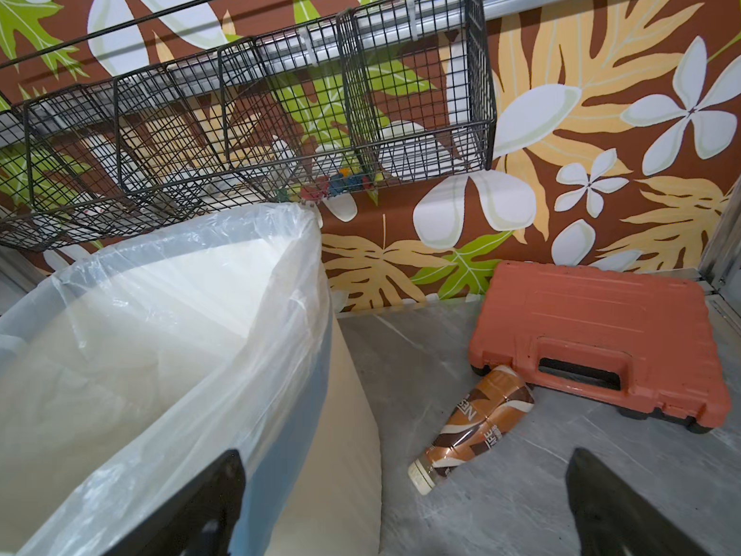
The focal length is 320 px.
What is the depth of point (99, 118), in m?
0.40
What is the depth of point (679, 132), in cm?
40.7
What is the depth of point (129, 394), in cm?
30.4
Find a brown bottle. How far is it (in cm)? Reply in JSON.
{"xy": [499, 401], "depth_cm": 36.1}
